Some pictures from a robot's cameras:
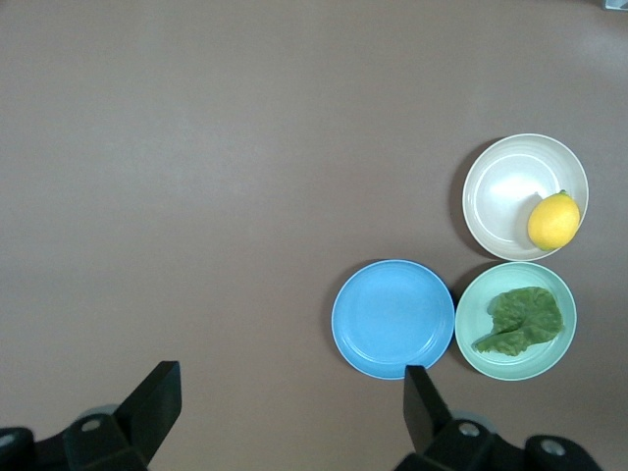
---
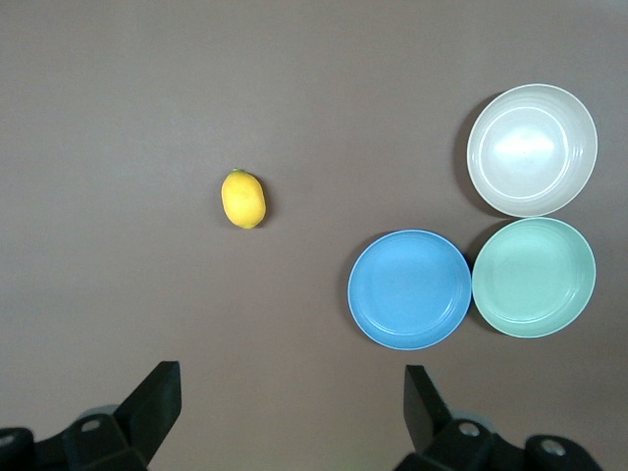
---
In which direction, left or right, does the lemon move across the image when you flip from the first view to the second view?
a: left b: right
a: left
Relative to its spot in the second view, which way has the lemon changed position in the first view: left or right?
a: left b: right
b: right
